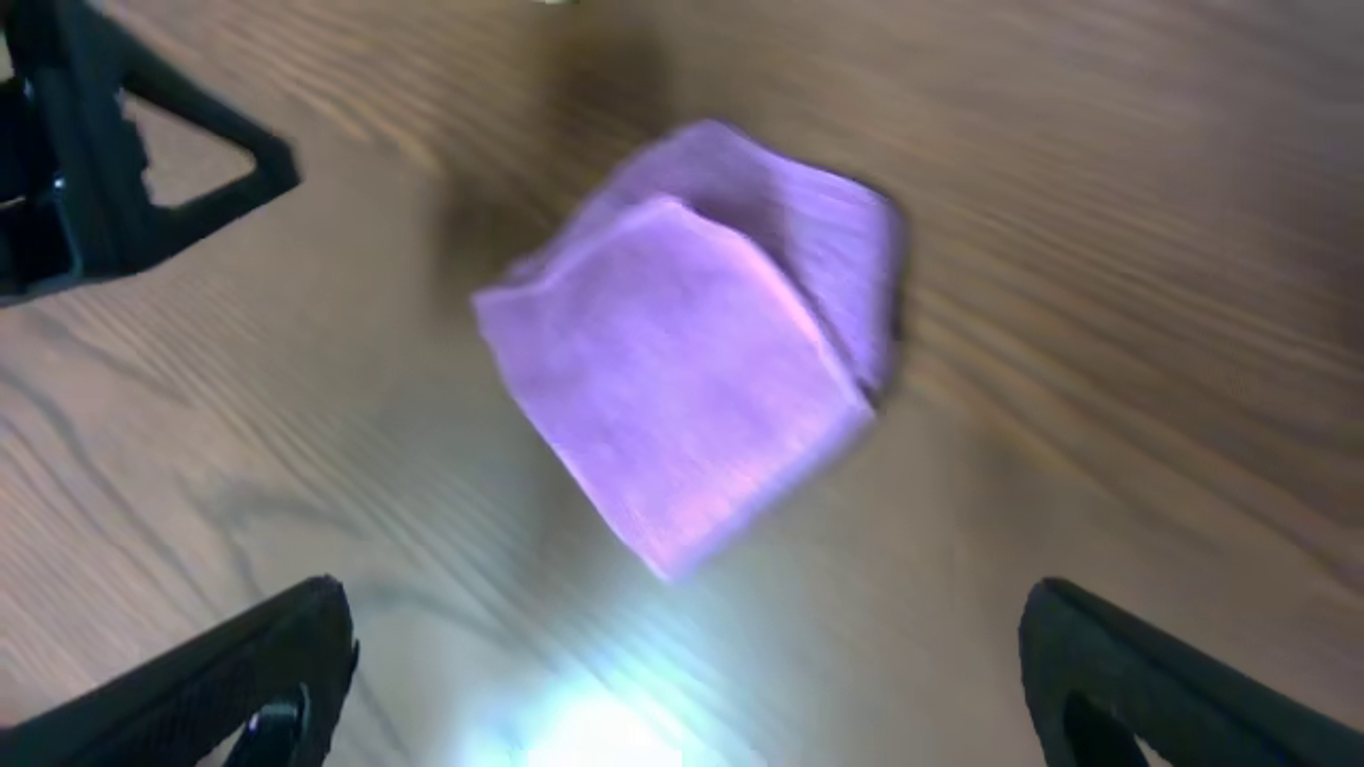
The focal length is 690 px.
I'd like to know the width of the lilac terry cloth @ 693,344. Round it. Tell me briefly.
Looks like 18 centimeters.

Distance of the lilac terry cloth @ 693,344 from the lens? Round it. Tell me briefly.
Depth: 28 centimeters.

